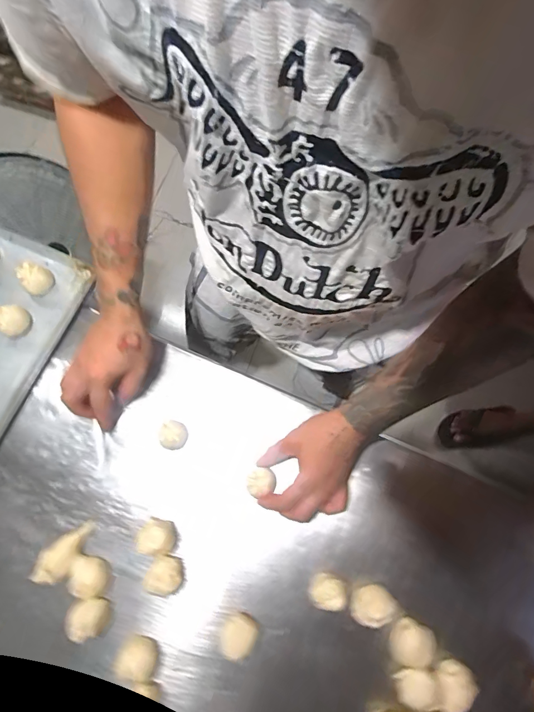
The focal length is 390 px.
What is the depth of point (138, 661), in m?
0.44
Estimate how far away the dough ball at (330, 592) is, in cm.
45.5
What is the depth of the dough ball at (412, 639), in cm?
44.6
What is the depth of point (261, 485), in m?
0.48
